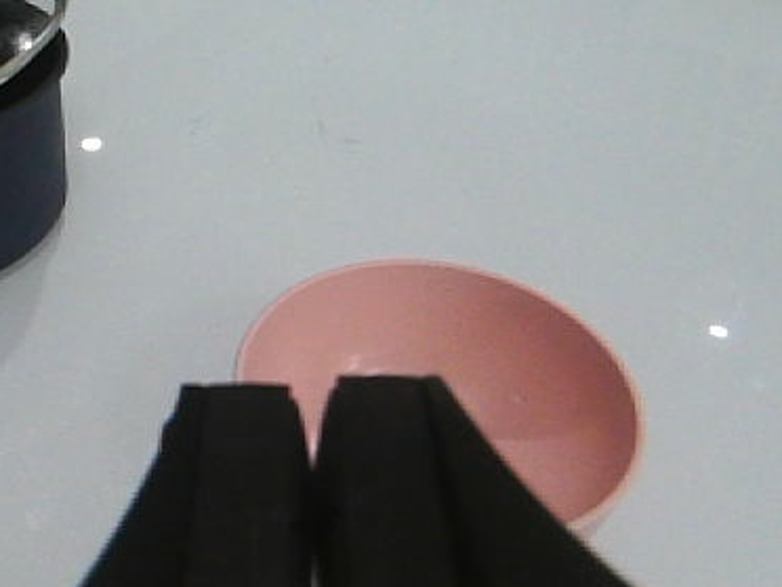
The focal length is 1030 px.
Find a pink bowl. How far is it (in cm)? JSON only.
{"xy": [539, 381], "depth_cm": 39.0}
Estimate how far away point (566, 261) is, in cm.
51.0
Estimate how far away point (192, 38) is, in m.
0.705
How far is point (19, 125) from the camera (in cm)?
43.8
